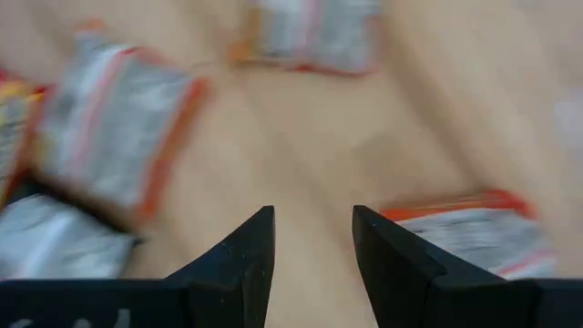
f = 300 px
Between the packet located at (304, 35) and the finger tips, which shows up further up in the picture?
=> In the picture, the packet located at (304, 35) appears further up.
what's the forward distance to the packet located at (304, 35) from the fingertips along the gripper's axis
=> 162 millimetres.
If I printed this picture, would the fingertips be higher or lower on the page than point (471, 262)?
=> The fingertips are higher in the picture.
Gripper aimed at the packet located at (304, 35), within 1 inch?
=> Nope.
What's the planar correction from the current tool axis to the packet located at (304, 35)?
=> 1 millimetre to the right; 71 millimetres up.
